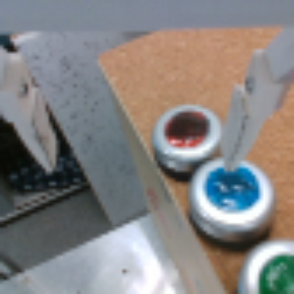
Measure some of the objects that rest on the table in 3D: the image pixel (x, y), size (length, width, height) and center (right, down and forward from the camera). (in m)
blue silver round button: [239, 204]; [0.066, 0.060, 0.043]; [0.068, 0.048, 0.301] m
blue silver round button: [183, 138]; [0.062, 0.061, 0.041]; [0.039, -0.003, 0.349] m

